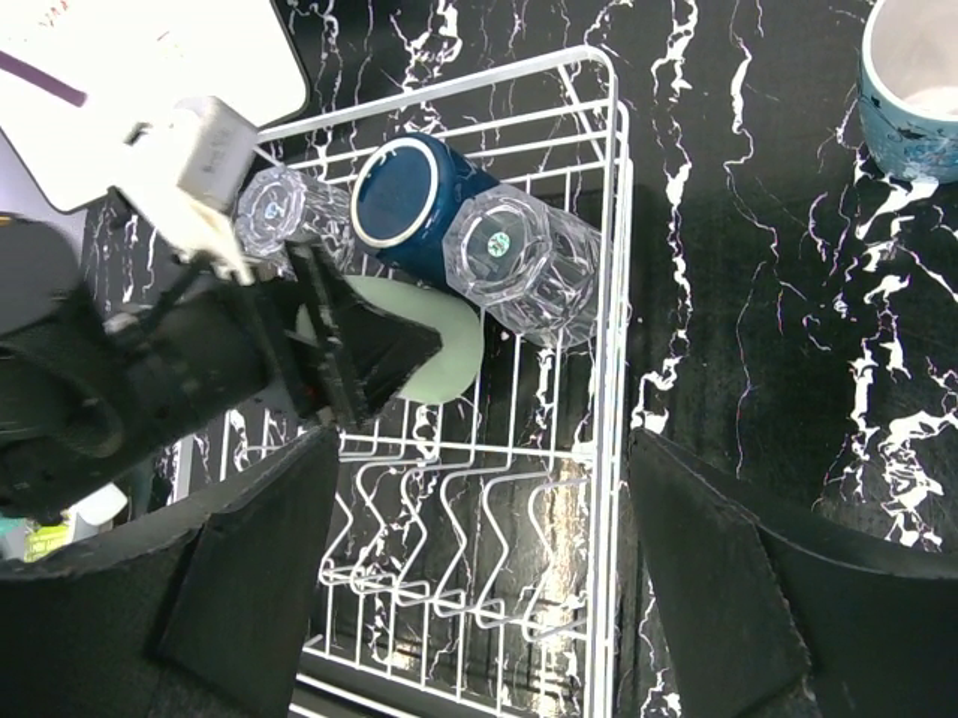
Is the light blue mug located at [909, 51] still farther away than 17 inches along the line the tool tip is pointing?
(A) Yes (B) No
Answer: (B)
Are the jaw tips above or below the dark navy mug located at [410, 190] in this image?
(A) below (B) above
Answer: (A)
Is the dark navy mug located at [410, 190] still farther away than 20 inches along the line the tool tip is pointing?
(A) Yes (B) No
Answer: (B)
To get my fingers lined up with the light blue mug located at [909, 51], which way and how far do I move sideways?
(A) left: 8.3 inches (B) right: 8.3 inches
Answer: (B)
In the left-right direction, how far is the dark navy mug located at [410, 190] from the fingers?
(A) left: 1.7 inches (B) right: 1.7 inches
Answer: (A)
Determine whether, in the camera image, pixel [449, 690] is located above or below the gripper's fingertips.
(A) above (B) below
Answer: (B)
